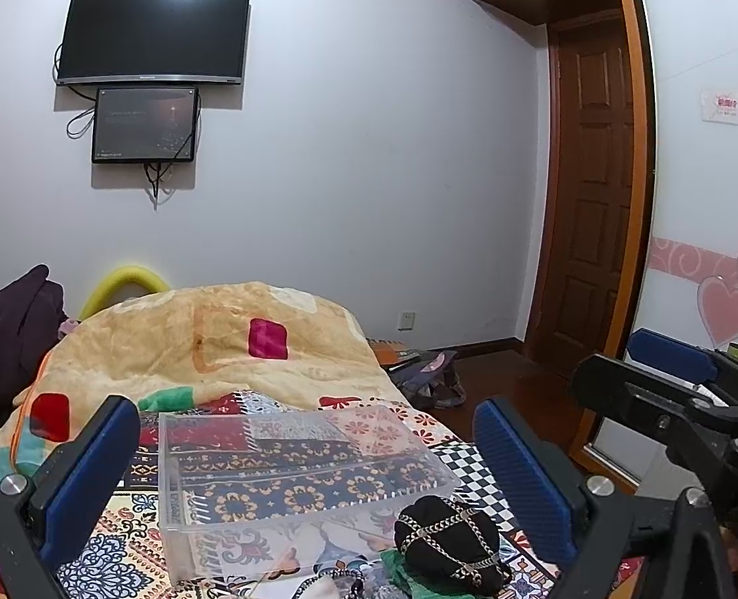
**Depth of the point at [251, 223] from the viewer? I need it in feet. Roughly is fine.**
5 ft from the camera.

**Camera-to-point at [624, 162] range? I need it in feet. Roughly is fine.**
Maybe 5 ft.

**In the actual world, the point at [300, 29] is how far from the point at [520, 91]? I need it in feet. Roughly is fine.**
~4 ft

